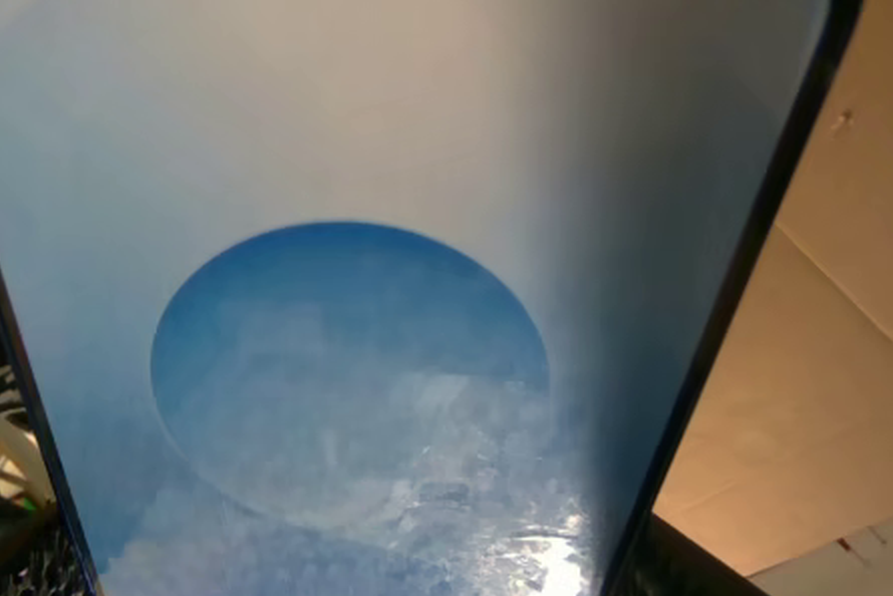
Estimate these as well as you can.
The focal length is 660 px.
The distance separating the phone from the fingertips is 56 mm.
